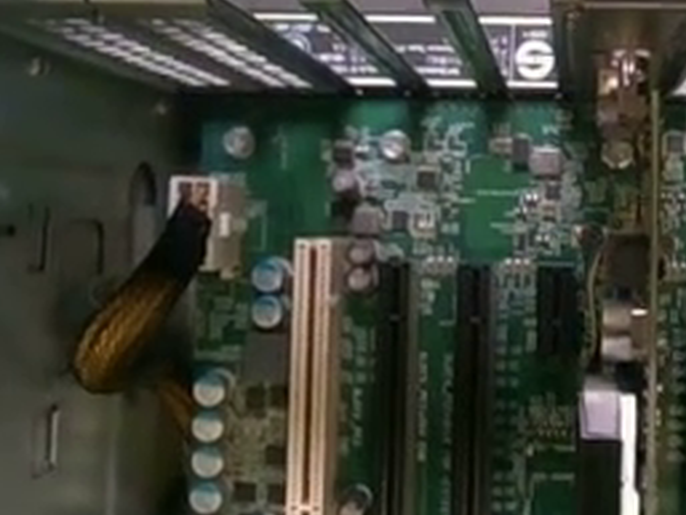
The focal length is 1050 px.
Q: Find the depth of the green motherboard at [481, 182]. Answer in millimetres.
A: It's about 274 millimeters away.
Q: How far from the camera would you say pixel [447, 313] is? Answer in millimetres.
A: Around 277 millimeters.
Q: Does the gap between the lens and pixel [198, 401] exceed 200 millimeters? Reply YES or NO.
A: YES
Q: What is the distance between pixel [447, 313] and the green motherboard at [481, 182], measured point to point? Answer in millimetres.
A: 35 millimeters or so.
